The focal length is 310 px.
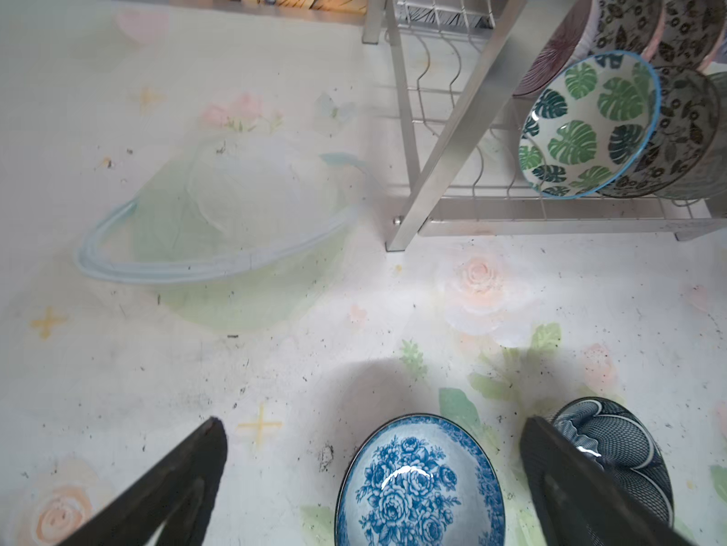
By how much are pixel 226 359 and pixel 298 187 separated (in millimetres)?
167

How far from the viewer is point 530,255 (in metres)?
0.34

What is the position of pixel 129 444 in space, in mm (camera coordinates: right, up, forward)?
(-177, -121, 244)

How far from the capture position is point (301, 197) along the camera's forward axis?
31.7 cm

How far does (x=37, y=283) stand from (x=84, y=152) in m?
0.12

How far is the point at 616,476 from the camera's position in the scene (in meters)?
0.26

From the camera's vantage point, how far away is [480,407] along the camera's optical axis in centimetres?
28.6

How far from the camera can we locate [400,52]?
30.7cm

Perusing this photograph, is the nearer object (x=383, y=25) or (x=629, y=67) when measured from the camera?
(x=629, y=67)

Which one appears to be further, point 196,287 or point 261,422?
point 196,287

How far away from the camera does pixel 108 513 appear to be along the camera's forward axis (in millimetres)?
64

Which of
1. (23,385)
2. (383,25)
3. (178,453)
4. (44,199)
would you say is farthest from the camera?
(383,25)

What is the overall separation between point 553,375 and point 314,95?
38.4 cm

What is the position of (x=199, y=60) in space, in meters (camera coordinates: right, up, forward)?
(-0.183, 0.223, 0.344)

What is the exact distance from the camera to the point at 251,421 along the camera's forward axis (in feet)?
0.85

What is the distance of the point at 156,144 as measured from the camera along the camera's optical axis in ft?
1.02

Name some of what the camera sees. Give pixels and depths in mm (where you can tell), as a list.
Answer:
- blue floral bowl [418,487]: 255 mm
- dark blue bowl [626,449]: 254 mm
- translucent mesh dome [215,226]
- green leaf bowl [588,123]: 308 mm

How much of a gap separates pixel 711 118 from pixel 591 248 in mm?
144
